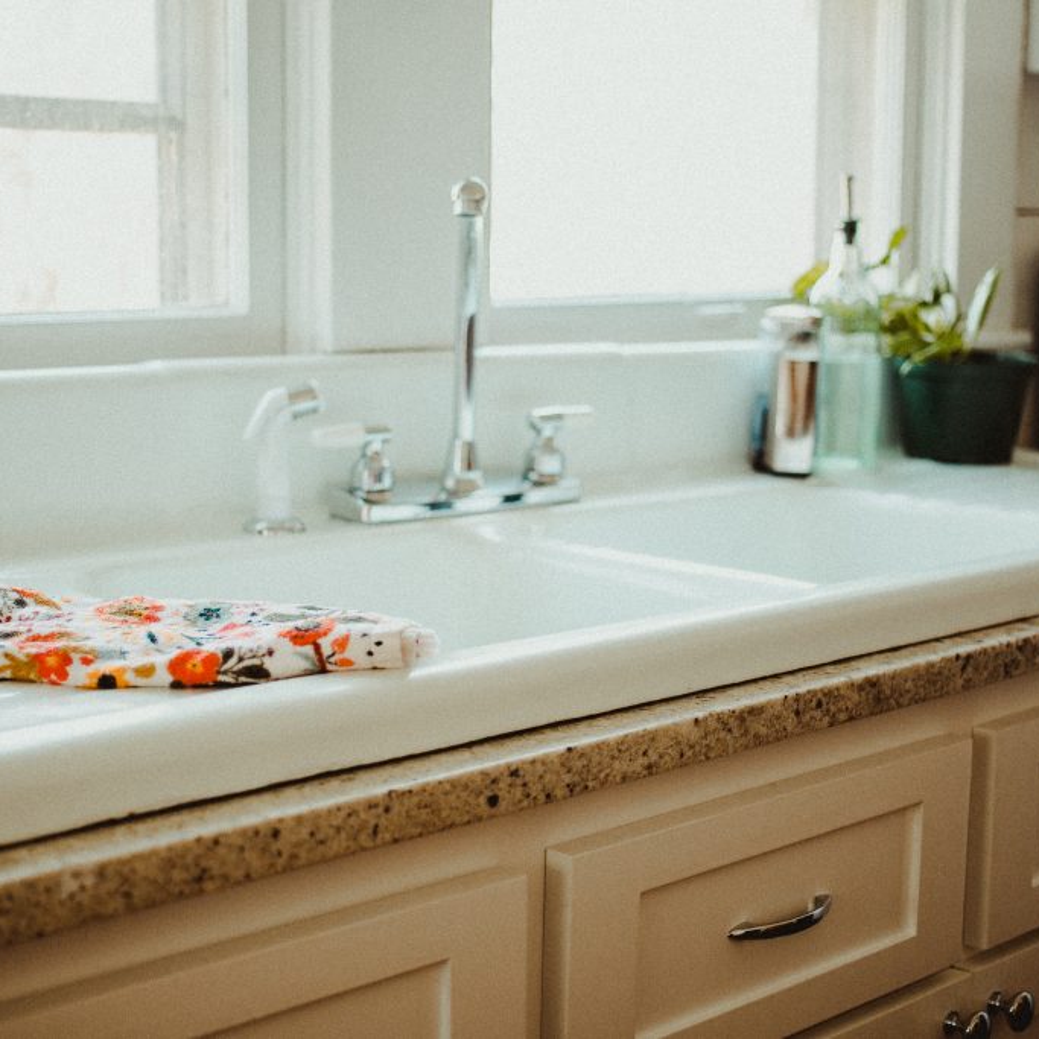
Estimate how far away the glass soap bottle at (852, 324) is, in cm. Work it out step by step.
Endpoints: (847, 176), (849, 473)
Real size ~ 34.3 cm
Apparent size = sqrt((849 - 847)**2 + (473 - 176)**2) = 297 px
Focal length ~ 1680 px
Distance from the camera = focal length * real size / apparent size = 1680 * 34.3 / 297 = 194.0 cm
